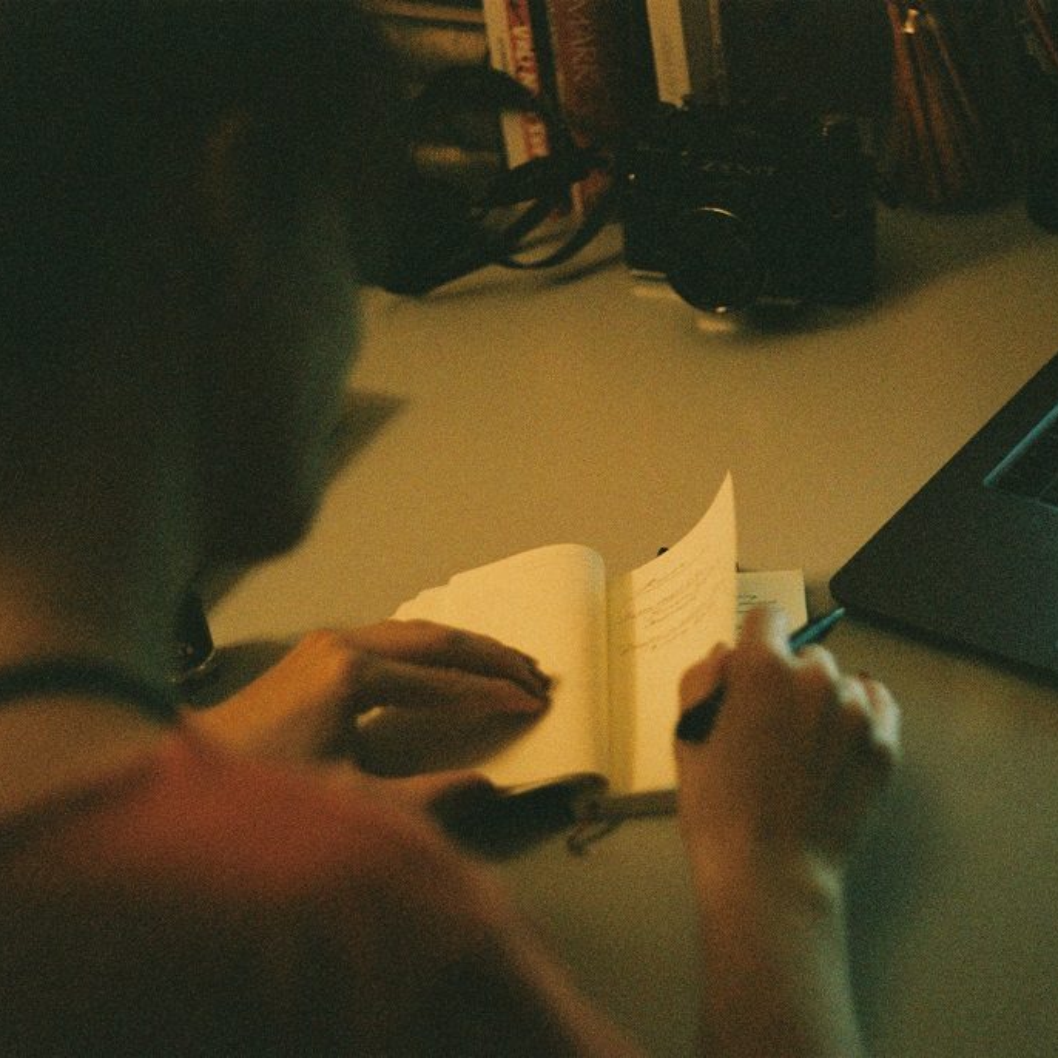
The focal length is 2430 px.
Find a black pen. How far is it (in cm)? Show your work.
Location: (713, 702)
Edges: (674, 736), (842, 608)
Size in the image = √((842 - 674)² + (736 - 608)²) = 211 px
True size ≈ 8.5 cm
Depth = focal length · true size / size in the image = 2430 · 8.5 / 211 = 97.9 cm
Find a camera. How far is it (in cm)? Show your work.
Location: (751, 207)
Edges: (622, 182), (875, 225)
Size in the image = √((875 - 622)² + (225 - 182)²) = 257 px
True size ≈ 13.5 cm
Depth = focal length · true size / size in the image = 2430 · 13.5 / 257 = 127.6 cm
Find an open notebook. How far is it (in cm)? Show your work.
Location: (596, 657)
Edges: (386, 768), (798, 572)
Size in the image = √((798 - 386)² + (768 - 572)²) = 456 px
True size ≈ 19.4 cm
Depth = focal length · true size / size in the image = 2430 · 19.4 / 456 = 103.4 cm
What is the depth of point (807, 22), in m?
1.386
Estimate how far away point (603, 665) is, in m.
1.036
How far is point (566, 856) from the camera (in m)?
0.974
